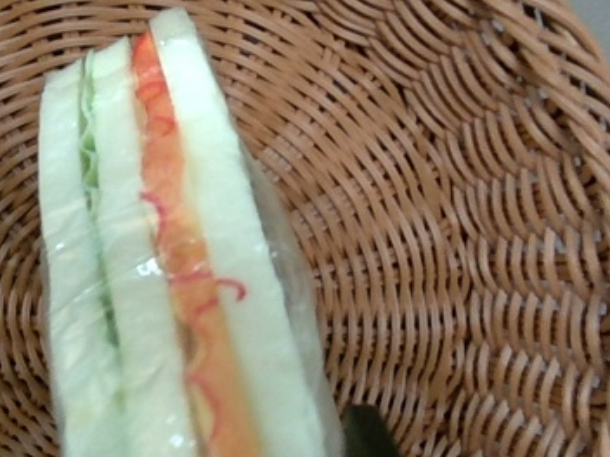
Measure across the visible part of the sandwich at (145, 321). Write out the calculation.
Physical size ~ 5.7 cm
Opposite edges: (48, 334), (315, 301)
Apparent size = sqrt((315 - 48)**2 + (334 - 301)**2) = 269 px
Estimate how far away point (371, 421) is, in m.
0.139
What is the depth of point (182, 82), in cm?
15.9
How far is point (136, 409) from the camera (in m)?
0.124
